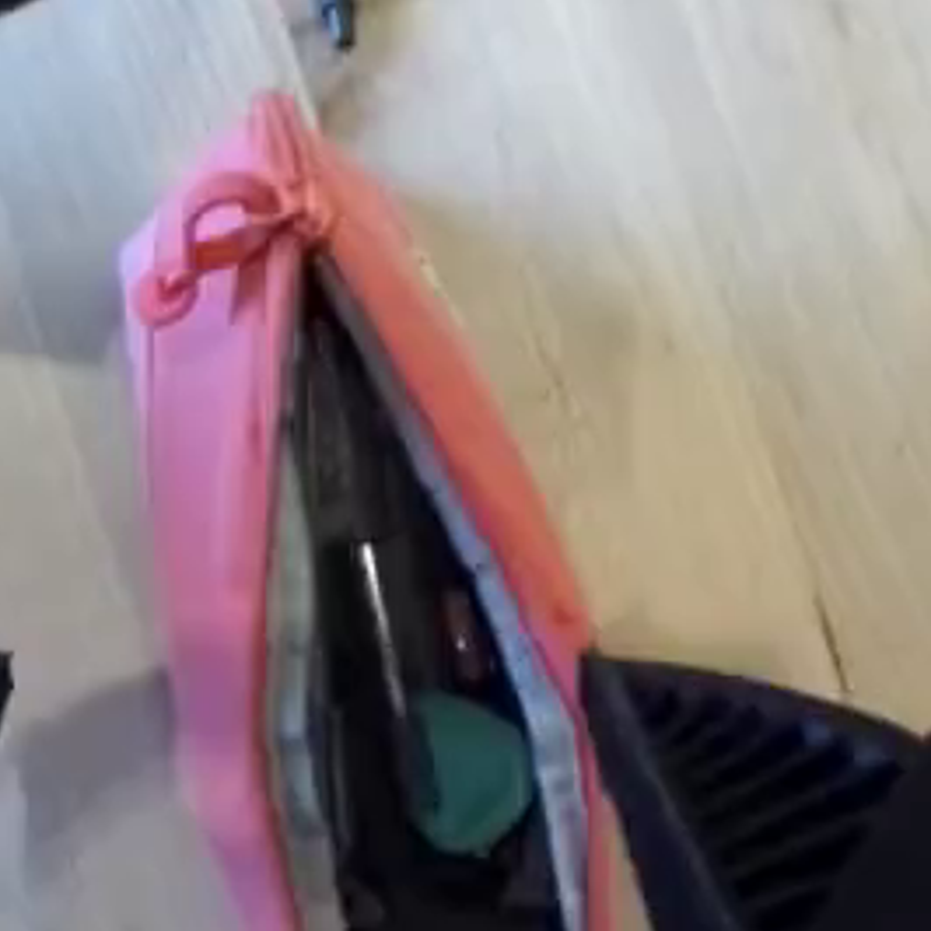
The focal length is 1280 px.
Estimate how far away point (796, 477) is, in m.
0.35
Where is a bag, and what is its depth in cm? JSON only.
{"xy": [379, 628], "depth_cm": 32.1}
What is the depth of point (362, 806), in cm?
31.9
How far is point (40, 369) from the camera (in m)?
0.36
